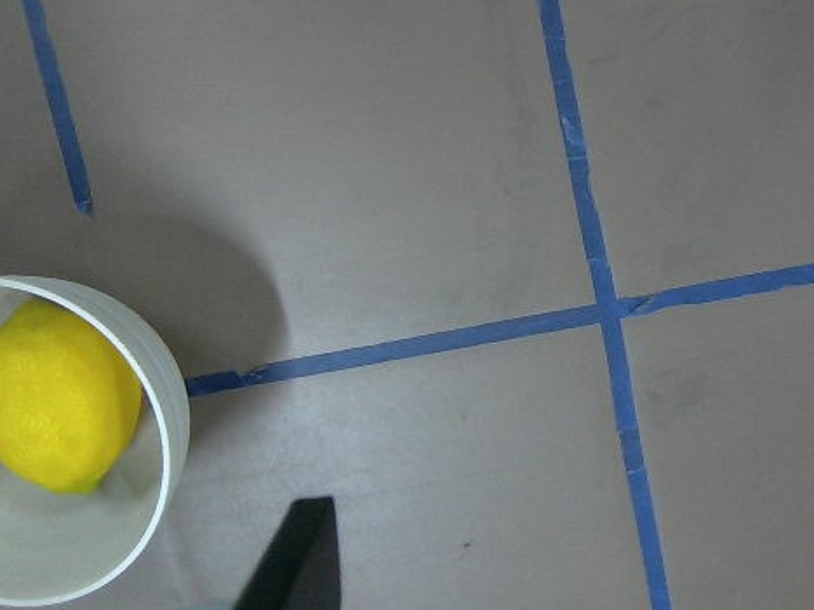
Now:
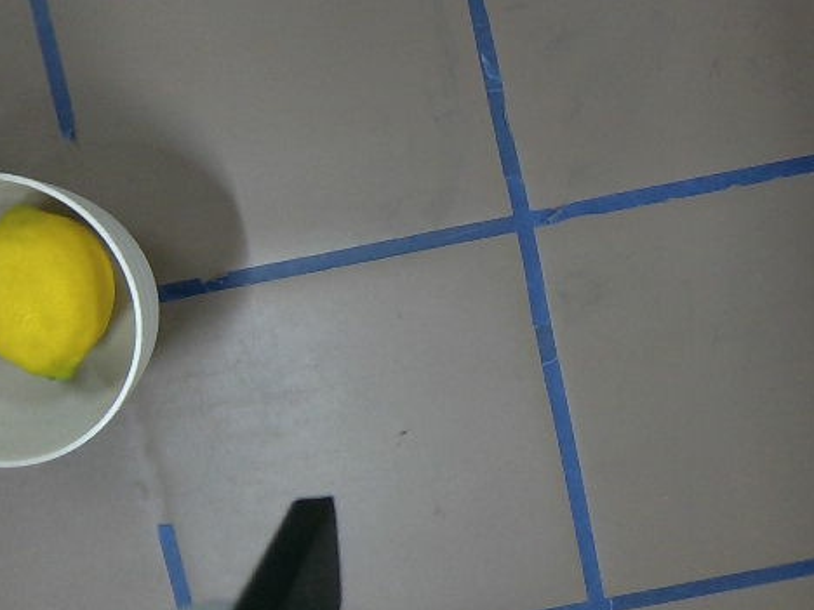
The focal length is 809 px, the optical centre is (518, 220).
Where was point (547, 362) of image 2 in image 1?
[633, 470]
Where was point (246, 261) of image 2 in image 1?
[287, 352]
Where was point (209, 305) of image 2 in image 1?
[247, 400]
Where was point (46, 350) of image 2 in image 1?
[61, 468]
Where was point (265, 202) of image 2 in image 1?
[309, 285]
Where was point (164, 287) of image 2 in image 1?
[195, 381]
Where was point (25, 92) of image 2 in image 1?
[33, 158]
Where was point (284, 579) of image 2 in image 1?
on the gripper
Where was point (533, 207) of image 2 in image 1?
[620, 294]
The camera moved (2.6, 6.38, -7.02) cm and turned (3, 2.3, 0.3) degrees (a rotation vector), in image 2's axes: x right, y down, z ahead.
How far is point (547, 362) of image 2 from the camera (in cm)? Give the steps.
In image 1: (633, 470)
Lens distortion: small
With the camera's turn undone = (633, 470) rotated by (-3, -2.3, -0.3) degrees = (603, 515)
Disparity in y = 515 - 362 = 153 px
Pixels from centre = 515 - 220 = 295 px
Depth = (focal length * move down - pixels from centre * move ahead) / disparity = (809 * 6.38 - 295 * (-7.02)) / 153 = (5161.42 - (-2070.9)) / 153 = 7232.32 / 153 = 47.3 cm
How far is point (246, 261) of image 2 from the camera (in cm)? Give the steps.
In image 1: (287, 352)
Lens distortion: small
With the camera's turn undone = (287, 352) rotated by (-3, -2.3, -0.3) degrees = (250, 399)
Disparity in y = 399 - 261 = 138 px
Pixels from centre = 399 - 220 = 179 px
Depth = (focal length * move down - pixels from centre * move ahead) / disparity = (809 * 6.38 - 179 * (-7.02)) / 138 = (5161.42 - (-1256.58)) / 138 = 6418 / 138 = 46.5 cm
